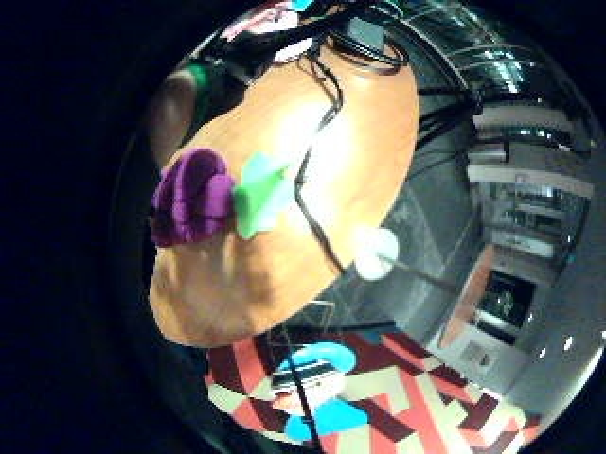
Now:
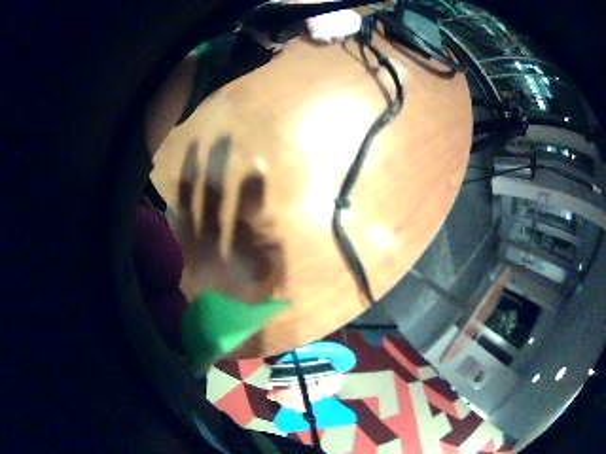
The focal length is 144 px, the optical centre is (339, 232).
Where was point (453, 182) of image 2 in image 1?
[401, 158]
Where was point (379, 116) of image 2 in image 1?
[326, 114]
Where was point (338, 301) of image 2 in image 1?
[309, 269]
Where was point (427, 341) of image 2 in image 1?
[426, 333]
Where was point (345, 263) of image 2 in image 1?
[310, 232]
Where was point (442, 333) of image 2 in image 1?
[440, 323]
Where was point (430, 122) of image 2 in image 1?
[375, 112]
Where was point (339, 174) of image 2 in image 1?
[298, 160]
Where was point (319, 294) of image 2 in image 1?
[291, 261]
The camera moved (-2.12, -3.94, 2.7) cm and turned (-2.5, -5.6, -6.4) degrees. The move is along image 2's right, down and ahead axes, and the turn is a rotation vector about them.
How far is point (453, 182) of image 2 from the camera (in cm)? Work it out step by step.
In image 1: (401, 158)
Lens distortion: too large to triangulate
Depth by eye ≈ 14.8 cm
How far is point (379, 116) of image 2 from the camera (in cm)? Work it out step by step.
In image 1: (326, 114)
Lens distortion: too large to triangulate
Depth by eye ≈ 10.2 cm
